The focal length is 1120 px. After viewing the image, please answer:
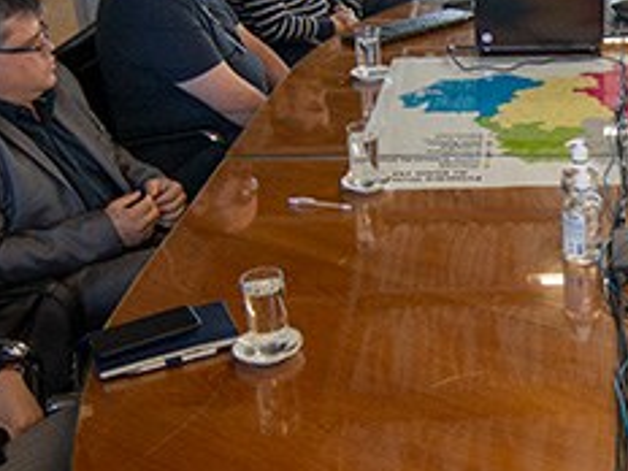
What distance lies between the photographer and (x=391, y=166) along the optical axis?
95.2 inches

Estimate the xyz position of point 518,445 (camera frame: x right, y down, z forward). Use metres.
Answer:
(0.27, 0.28, 1.46)

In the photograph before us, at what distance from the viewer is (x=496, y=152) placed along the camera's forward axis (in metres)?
2.44

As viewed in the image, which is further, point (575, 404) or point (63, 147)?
point (63, 147)

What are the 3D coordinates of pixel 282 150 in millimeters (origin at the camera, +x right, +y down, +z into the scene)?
(-57, -189, 2591)

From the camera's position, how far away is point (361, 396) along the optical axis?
1628mm

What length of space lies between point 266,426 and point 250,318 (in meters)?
0.26

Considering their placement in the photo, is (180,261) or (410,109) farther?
(410,109)

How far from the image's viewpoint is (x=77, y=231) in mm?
2608

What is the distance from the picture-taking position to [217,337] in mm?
1798

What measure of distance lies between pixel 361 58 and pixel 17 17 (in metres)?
0.91

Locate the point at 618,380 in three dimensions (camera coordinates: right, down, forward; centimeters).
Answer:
(43, 21, 156)

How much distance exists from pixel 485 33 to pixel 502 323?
4.90ft

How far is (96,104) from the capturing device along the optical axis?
3275 millimetres

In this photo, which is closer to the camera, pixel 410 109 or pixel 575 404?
pixel 575 404

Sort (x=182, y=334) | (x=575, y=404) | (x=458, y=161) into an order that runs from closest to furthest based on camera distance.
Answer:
(x=575, y=404)
(x=182, y=334)
(x=458, y=161)

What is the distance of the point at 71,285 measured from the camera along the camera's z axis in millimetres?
2558

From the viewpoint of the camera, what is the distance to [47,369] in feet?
8.12

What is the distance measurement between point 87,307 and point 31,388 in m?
0.31

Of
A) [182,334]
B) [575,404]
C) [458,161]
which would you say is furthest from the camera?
[458,161]

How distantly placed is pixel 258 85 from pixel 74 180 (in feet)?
2.86

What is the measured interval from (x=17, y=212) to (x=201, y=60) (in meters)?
0.78

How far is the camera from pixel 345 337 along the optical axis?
70.2 inches
